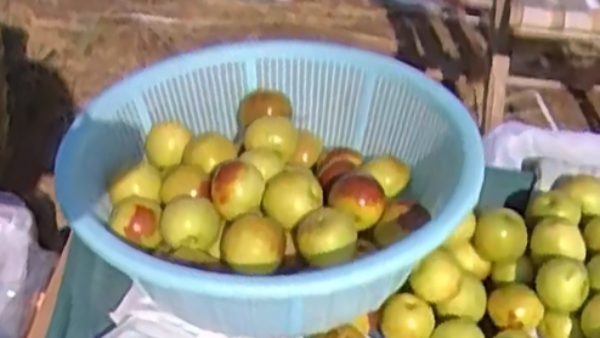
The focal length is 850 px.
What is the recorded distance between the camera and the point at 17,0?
4.504 ft

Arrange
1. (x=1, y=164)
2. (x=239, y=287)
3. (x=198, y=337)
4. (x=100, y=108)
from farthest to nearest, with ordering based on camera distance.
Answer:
(x=1, y=164) > (x=100, y=108) > (x=198, y=337) > (x=239, y=287)

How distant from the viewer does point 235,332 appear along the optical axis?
53.1 centimetres

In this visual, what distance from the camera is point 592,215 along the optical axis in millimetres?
647

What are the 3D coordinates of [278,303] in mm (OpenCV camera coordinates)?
(-12, 74, 470)

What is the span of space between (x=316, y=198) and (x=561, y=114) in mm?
820

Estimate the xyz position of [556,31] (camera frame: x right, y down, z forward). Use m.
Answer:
(0.291, -0.156, 0.979)

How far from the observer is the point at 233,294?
0.452 meters

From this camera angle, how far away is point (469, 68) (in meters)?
1.383

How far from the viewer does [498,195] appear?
690 mm

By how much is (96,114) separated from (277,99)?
0.132 m

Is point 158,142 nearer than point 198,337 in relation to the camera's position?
No

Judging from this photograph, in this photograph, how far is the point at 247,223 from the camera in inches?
20.75

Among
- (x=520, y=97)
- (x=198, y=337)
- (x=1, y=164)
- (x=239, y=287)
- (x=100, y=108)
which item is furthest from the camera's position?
(x=520, y=97)

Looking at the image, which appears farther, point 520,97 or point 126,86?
point 520,97

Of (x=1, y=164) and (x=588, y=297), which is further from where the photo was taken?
(x=1, y=164)

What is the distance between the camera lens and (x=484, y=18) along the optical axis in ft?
4.525

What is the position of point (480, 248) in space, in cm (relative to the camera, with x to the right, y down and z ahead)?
(13.0, 5.8, 62.0)

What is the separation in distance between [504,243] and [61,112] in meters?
0.780

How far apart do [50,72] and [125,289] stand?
771mm

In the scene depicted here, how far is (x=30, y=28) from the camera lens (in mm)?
1331

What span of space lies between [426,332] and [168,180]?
0.201 m
